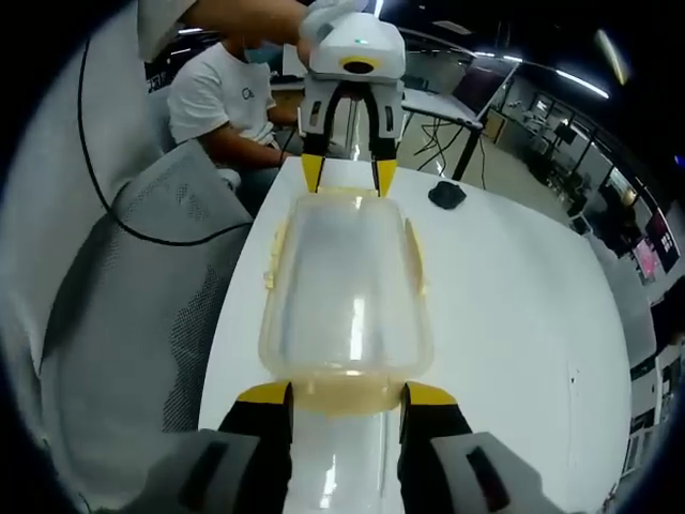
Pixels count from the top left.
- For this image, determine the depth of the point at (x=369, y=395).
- 4.3 in
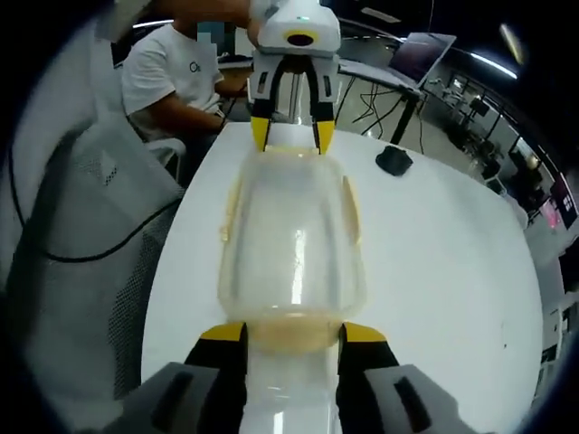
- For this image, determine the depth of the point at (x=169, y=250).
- 7.8 in
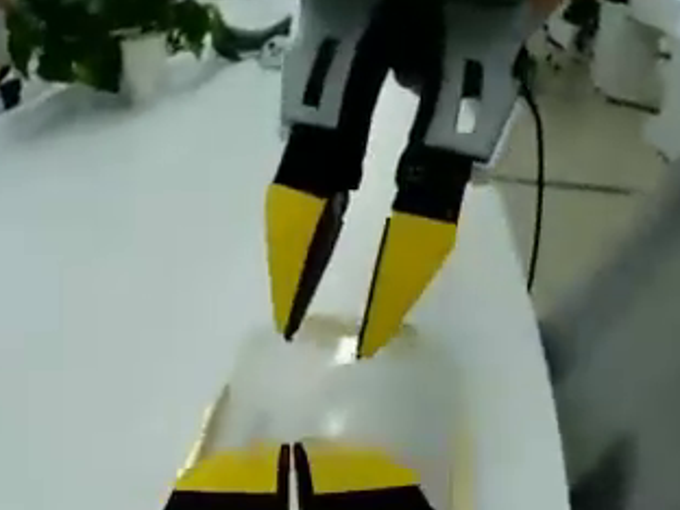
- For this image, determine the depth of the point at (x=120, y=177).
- 19.2 in
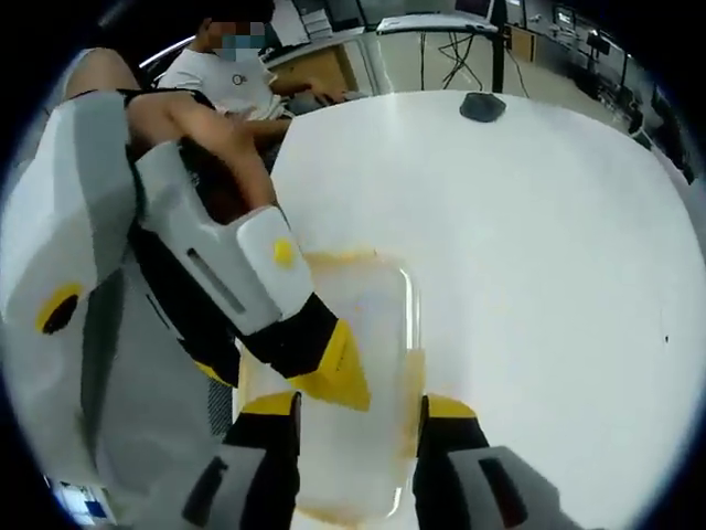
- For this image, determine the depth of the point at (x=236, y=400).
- 8.3 in
